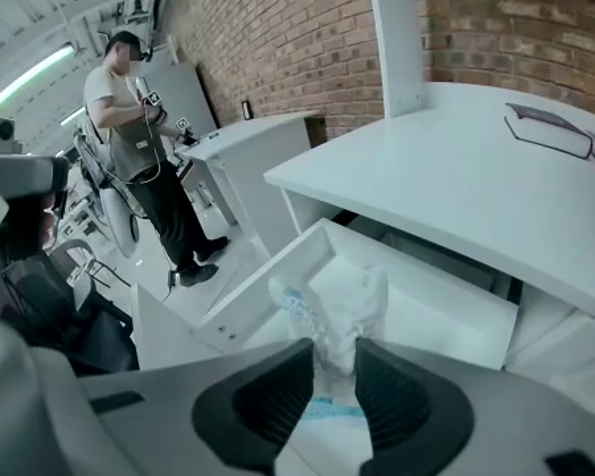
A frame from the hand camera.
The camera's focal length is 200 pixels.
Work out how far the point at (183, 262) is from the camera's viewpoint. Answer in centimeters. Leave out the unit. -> 136
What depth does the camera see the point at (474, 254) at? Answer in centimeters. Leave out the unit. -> 11
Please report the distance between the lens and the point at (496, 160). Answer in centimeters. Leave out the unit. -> 18
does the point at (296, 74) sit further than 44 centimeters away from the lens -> yes
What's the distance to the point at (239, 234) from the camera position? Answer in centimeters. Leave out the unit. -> 167
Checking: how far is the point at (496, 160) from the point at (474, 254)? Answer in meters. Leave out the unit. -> 0.19
